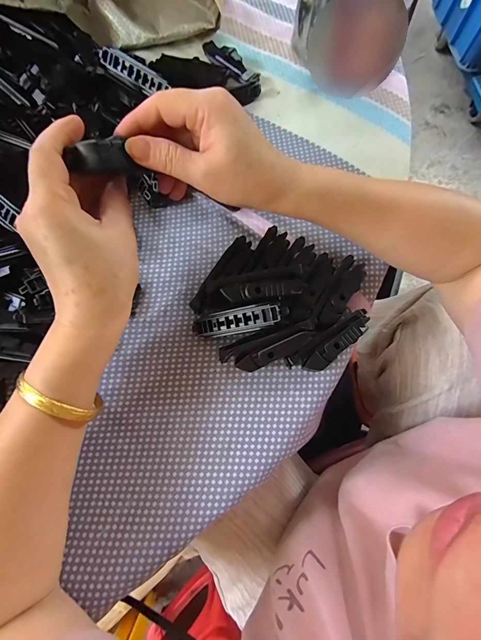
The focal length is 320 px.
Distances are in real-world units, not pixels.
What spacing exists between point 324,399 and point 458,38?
5.724 ft

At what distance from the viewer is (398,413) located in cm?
39.6

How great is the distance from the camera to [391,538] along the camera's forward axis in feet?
0.684

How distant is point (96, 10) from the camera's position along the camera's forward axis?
351 mm

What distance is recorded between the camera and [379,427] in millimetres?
437

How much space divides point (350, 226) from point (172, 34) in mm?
305

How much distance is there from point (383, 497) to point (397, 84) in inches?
16.71

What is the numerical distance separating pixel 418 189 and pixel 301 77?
0.211m

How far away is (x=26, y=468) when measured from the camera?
0.186m

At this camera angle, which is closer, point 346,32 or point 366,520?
point 366,520

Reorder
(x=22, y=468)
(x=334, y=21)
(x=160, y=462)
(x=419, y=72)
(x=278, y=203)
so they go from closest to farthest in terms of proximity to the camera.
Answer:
(x=22, y=468)
(x=278, y=203)
(x=160, y=462)
(x=334, y=21)
(x=419, y=72)

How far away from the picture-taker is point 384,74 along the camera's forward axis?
31.9cm

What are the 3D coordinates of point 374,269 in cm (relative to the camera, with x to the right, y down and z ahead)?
(12.4, -4.7, 29.4)

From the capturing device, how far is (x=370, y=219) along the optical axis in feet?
0.811

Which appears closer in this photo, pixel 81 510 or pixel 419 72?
pixel 81 510

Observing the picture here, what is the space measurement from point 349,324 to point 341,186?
0.346 feet

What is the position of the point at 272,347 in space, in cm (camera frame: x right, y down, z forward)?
(2.5, 2.1, 24.7)

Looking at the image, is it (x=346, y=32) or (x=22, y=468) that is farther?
(x=346, y=32)

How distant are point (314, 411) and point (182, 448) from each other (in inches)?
4.30

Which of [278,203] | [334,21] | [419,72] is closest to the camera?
[278,203]

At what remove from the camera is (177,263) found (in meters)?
0.295

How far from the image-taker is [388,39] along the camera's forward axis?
296 mm

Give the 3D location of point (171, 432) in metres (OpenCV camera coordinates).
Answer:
(-0.055, 0.090, 0.254)
